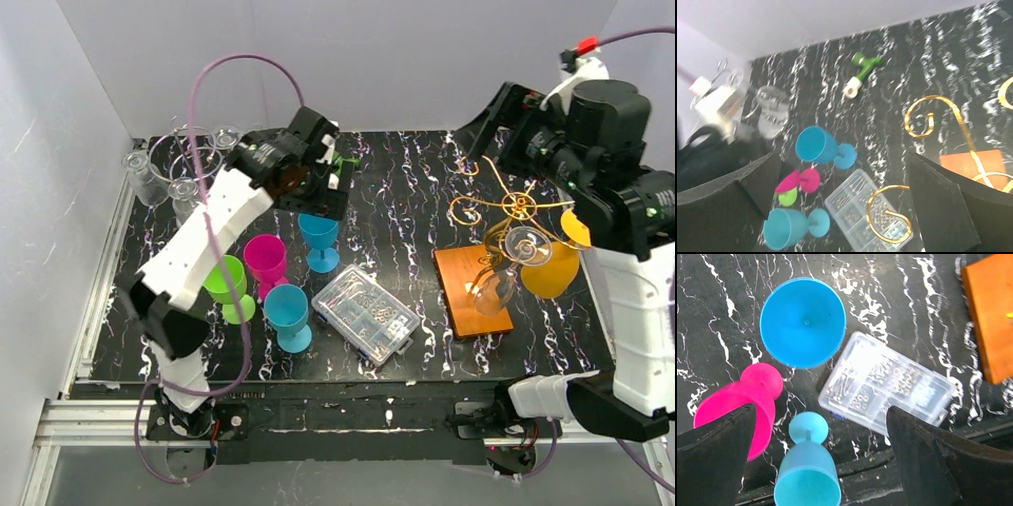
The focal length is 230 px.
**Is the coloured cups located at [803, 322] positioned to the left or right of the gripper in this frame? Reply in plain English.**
Left for the coloured cups located at [803, 322].

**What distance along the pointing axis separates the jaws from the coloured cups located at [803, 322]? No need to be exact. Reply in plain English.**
Around 8 inches to go.

